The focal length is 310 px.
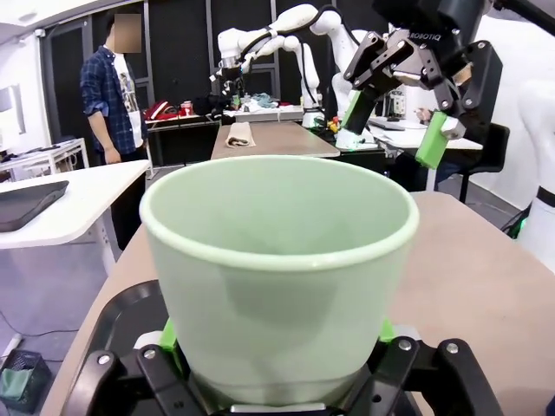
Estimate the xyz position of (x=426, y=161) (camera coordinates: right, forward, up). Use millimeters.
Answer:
(104, 201, 37)

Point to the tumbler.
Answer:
(277, 259)

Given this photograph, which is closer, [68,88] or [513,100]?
[513,100]

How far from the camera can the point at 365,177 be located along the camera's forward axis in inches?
4.49

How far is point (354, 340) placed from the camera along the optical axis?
0.079 metres

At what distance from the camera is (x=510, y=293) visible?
29.1 cm

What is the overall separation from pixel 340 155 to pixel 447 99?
1.325 meters

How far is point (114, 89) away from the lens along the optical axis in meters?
1.540

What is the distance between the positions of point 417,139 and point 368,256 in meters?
1.717

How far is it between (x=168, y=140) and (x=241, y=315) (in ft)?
14.591

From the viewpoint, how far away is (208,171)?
0.119 metres

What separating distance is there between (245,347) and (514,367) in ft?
0.903

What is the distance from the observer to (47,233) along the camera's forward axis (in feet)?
1.692

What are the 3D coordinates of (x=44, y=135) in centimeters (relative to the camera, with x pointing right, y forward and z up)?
(-359.5, 380.7, 121.8)

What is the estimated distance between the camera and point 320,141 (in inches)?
64.15

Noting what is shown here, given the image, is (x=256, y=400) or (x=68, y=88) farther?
(x=68, y=88)

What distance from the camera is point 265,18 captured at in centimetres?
381.4

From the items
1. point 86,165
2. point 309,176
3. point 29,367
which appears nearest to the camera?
point 309,176
